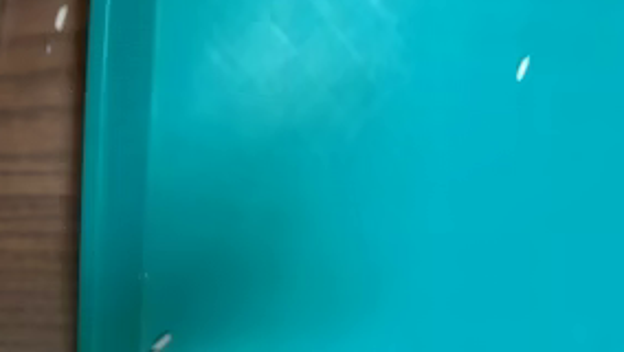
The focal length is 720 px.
Point (x=34, y=328) is at a depth of 7.7 inches.
The z-distance from the camera to point (x=504, y=49) is 8.4 inches.
A string stretched from point (x=34, y=328) to point (x=258, y=1) would measure 4.3 inches.
